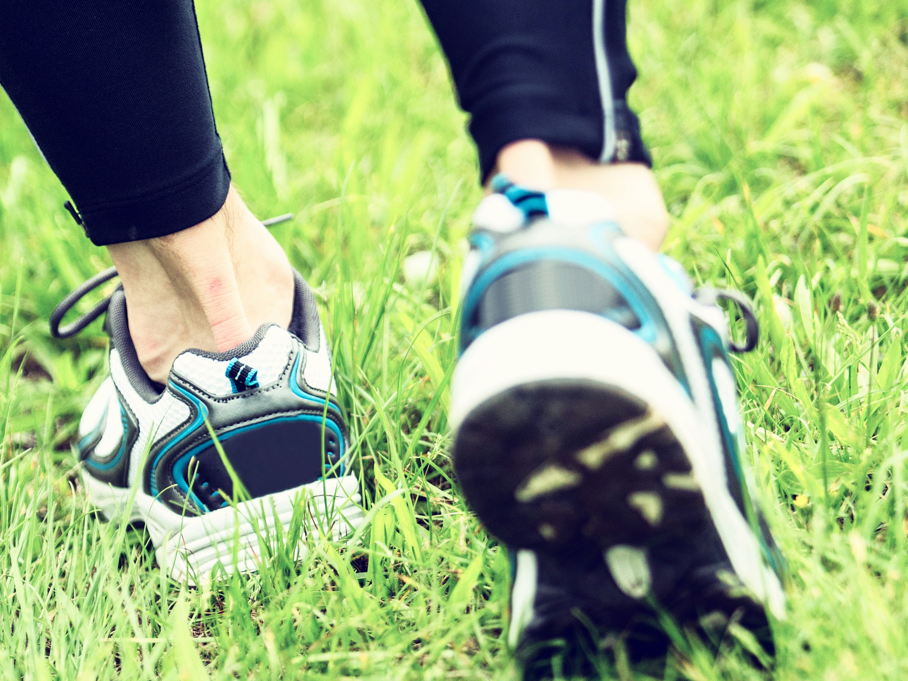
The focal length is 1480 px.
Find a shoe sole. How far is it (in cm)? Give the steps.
Pixel: (600, 460)
Edge pixels: (470, 347), (780, 615)
Size in pixels = √((780 − 470)² + (615 − 347)²) = 410 px
Actual size ≈ 13.9 cm
Distance from the camera = focal length × actual size / size in pixels = 1480 × 13.9 / 410 = 50.2 cm
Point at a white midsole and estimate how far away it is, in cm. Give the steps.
Pixel: (620, 372)
Edge pixels: (503, 322), (782, 594)
Size in pixels = √((782 − 503)² + (594 − 322)²) = 390 px
Actual size ≈ 13.1 cm
Distance from the camera = focal length × actual size / size in pixels = 1480 × 13.1 / 390 = 49.7 cm
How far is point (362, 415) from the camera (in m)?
0.749
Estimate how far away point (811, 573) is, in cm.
58.4
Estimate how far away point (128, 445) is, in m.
0.715
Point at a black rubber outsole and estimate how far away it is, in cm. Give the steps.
Pixel: (600, 507)
Edge pixels: (491, 398), (762, 645)
Size in pixels = √((762 − 491)² + (645 − 398)²) = 367 px
Actual size ≈ 12.7 cm
Distance from the camera = focal length × actual size / size in pixels = 1480 × 12.7 / 367 = 51.2 cm
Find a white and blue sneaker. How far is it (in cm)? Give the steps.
Pixel: (606, 428)
Edge pixels: (503, 178), (669, 622)
Size in pixels = √((669 − 503)² + (622 − 178)²) = 474 px
Actual size ≈ 16.6 cm
Distance from the camera = focal length × actual size / size in pixels = 1480 × 16.6 / 474 = 51.8 cm
